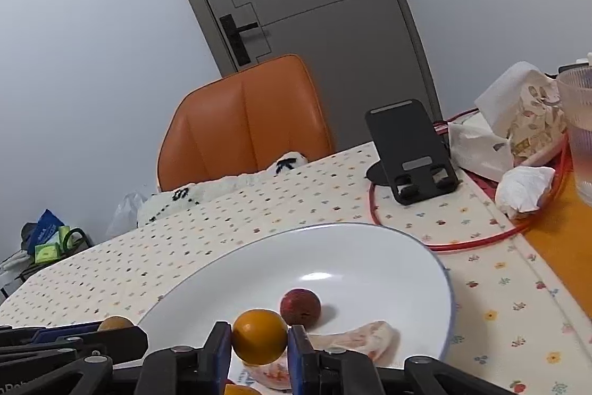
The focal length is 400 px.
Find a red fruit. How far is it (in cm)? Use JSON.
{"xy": [299, 307], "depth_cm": 24.3}
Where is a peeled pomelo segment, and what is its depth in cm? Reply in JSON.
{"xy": [373, 338], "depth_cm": 19.7}
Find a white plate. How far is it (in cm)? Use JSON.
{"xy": [367, 273], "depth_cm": 25.5}
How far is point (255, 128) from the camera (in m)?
0.874
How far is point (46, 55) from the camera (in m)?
1.594
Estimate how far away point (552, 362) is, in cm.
14.8
